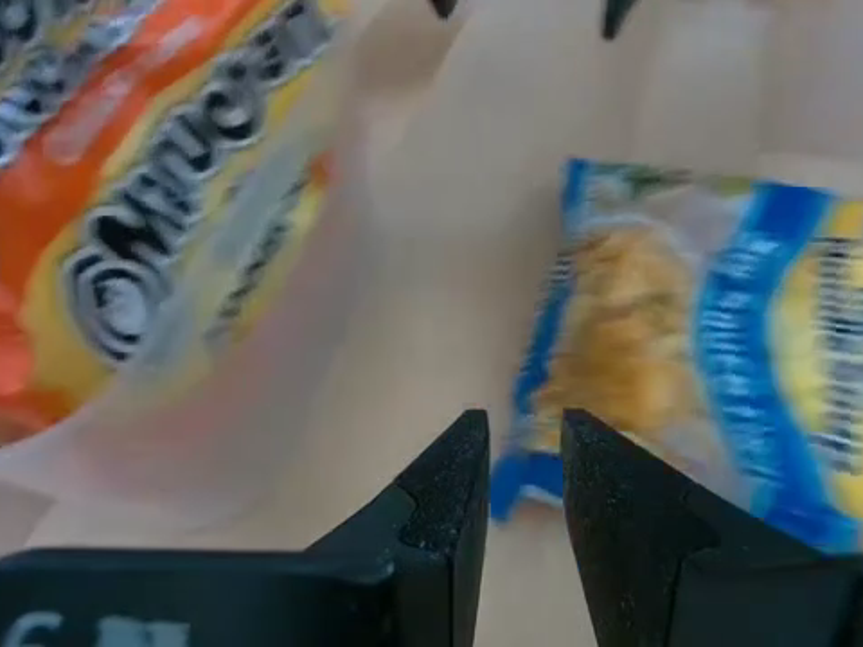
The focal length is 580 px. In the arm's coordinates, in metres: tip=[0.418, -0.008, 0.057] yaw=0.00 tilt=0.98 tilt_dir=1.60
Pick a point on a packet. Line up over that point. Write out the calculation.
Packet: pixel (743, 331)
Going straight down, the gripper lands at: (516, 494)
Gap right in the picture: about 0.059 m
Gap up in the picture: about 0.037 m
Picture right, in the arm's axes = (cos(yaw), sin(yaw)) = (cos(0.00), sin(0.00)) = (1.000, 0.000)
Picture up, in the arm's axes = (-sin(yaw), cos(yaw)) = (0.000, 1.000)
Move = gap right * picture right + gap up * picture up = 0.059 * (1.000, 0.000) + 0.037 * (0.000, 1.000) = (0.059, 0.037) m
Goal = tip + move = (0.418, -0.008) + (0.059, 0.037) = (0.477, 0.029) m
Length of the move = sqrt(0.059^2 + 0.037^2) = 0.070 m
Already lined up (within 0.02 m)? 0.070 >= 0.02, so no
